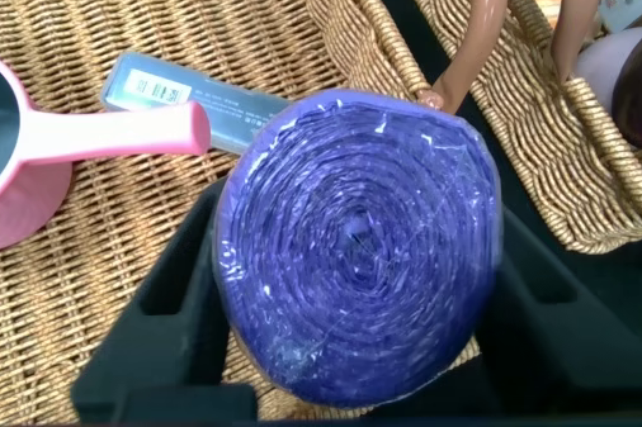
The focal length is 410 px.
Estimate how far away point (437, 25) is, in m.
0.25
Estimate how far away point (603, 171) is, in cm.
18.4
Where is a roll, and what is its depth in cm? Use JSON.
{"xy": [359, 217], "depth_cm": 8.0}
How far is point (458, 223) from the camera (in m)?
0.08
